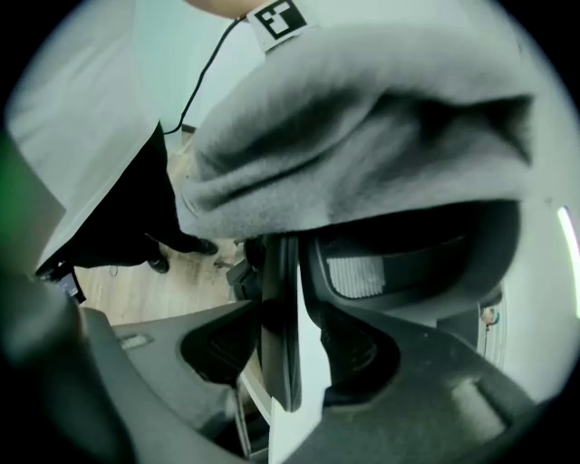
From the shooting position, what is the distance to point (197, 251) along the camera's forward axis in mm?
928

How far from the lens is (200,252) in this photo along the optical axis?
94.4 cm

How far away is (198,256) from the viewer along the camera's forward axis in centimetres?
95.8

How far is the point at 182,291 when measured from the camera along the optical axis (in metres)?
0.81

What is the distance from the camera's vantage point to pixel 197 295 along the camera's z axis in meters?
0.86

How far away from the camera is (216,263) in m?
0.99

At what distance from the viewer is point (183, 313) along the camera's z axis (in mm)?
764
